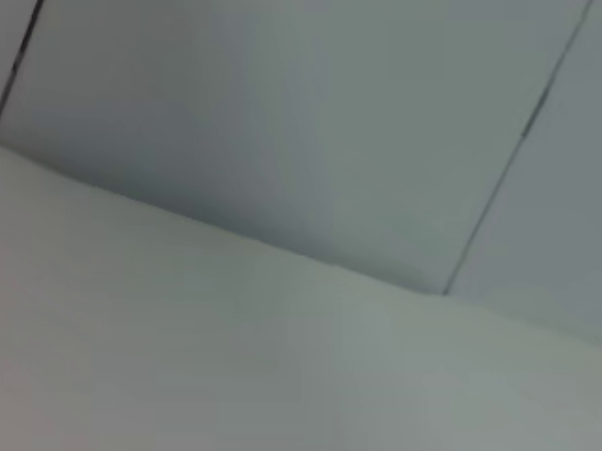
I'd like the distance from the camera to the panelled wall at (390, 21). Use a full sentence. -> The camera sees the panelled wall at (390, 21) at a depth of 848 millimeters.
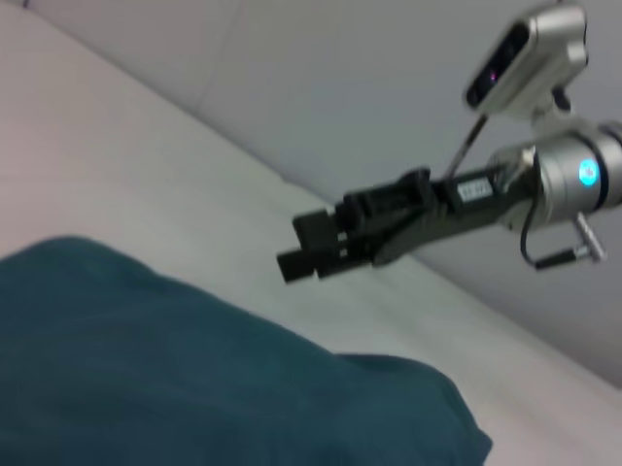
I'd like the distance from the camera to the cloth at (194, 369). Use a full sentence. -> The camera sees the cloth at (194, 369) at a depth of 317 millimeters.
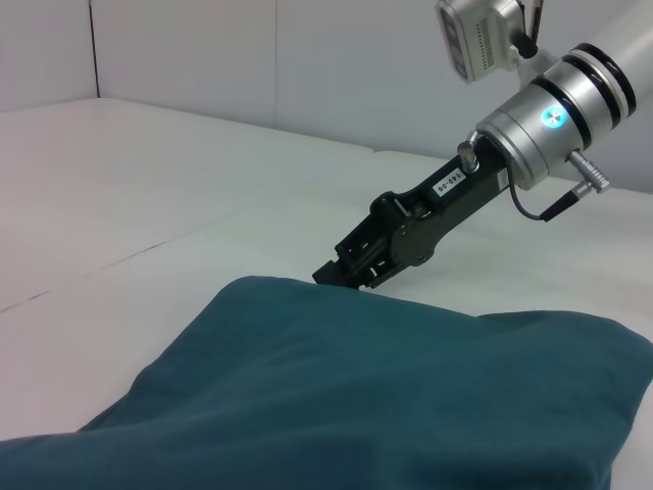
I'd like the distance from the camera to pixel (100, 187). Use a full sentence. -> The camera sees pixel (100, 187) at a depth of 685 millimeters.
